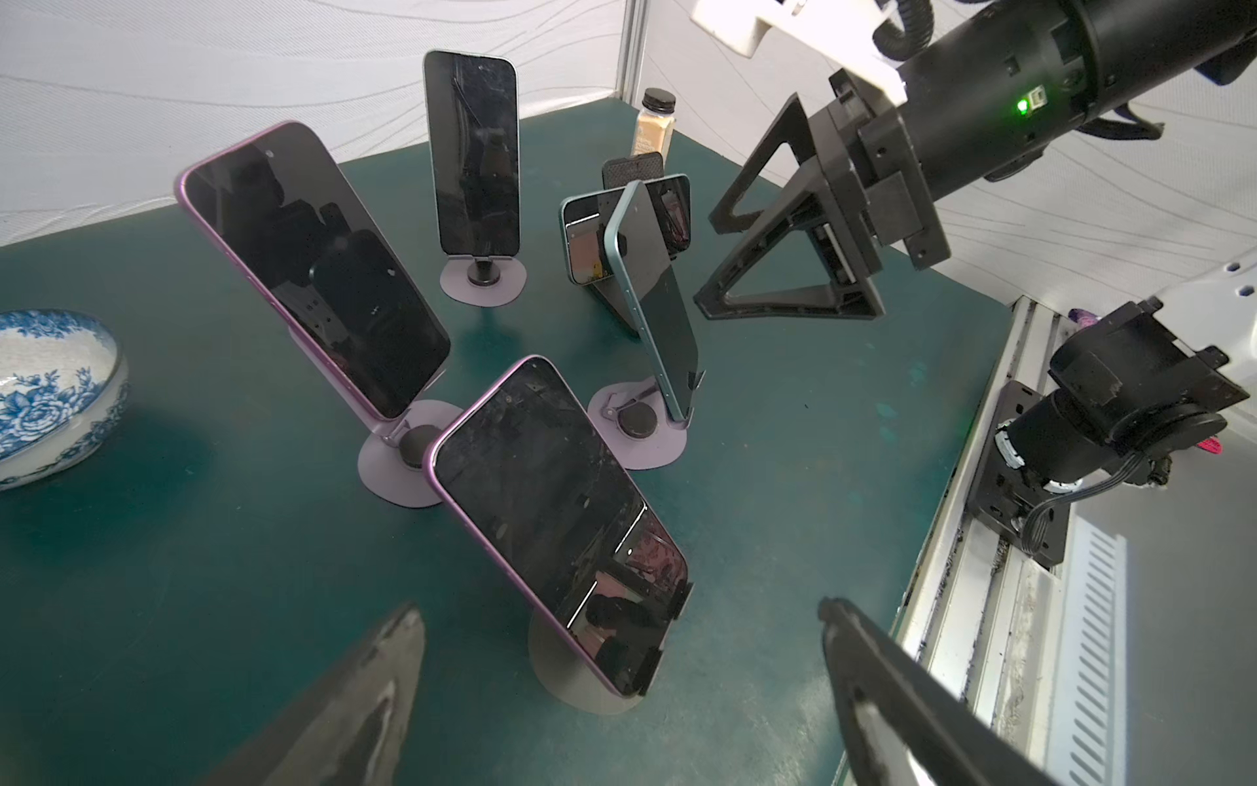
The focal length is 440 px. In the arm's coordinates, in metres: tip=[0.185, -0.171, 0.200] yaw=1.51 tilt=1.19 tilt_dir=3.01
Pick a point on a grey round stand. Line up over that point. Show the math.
Grey round stand: pixel (565, 675)
Spot straight below the gripper: (560, 728)
Offset right in the picture ≈ 0.001 m
Offset up in the picture ≈ 0.023 m
Picture right, in the arm's axes = (cos(yaw), sin(yaw)) = (cos(1.51), sin(1.51)) = (0.061, 0.998)
Picture up, in the arm's axes = (-sin(yaw), cos(yaw)) = (-0.998, 0.061)
Move = offset right × picture right + offset up × picture up = 0.001 × (0.061, 0.998) + 0.023 × (-0.998, 0.061) = (-0.023, 0.002) m
Target = tip + move = (0.185, -0.171) + (-0.023, 0.002) = (0.162, -0.169) m
Distance to move = √((-0.023)² + 0.002²) = 0.023 m
Lined up to begin with (within 0.02 m)? 0.023 ≥ 0.02, so no
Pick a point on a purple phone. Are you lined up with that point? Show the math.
Purple phone: pixel (526, 470)
Spot straight below the gripper: (560, 728)
Offset right in the picture ≈ -0.027 m
Offset up in the picture ≈ 0.071 m
Picture right, in the arm's axes = (cos(yaw), sin(yaw)) = (cos(1.51), sin(1.51)) = (0.061, 0.998)
Picture up, in the arm's axes = (-sin(yaw), cos(yaw)) = (-0.998, 0.061)
Move = offset right × picture right + offset up × picture up = -0.027 × (0.061, 0.998) + 0.071 × (-0.998, 0.061) = (-0.073, -0.023) m
Target = tip + move = (0.185, -0.171) + (-0.073, -0.023) = (0.112, -0.194) m
Distance to move = √((-0.073)² + (-0.023)²) = 0.077 m
Lined up (within 0.02 m)? 0.077 ≥ 0.02, so no
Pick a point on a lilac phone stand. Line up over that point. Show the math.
Lilac phone stand: pixel (482, 282)
Spot straight below the gripper: (560, 728)
Offset right in the picture ≈ -0.104 m
Offset up in the picture ≈ 0.339 m
Picture right, in the arm's axes = (cos(yaw), sin(yaw)) = (cos(1.51), sin(1.51)) = (0.061, 0.998)
Picture up, in the arm's axes = (-sin(yaw), cos(yaw)) = (-0.998, 0.061)
Move = offset right × picture right + offset up × picture up = -0.104 × (0.061, 0.998) + 0.339 × (-0.998, 0.061) = (-0.345, -0.083) m
Target = tip + move = (0.185, -0.171) + (-0.345, -0.083) = (-0.160, -0.254) m
Distance to move = √((-0.345)² + (-0.083)²) = 0.355 m
Lined up to begin with (within 0.02 m)? 0.355 ≥ 0.02, so no
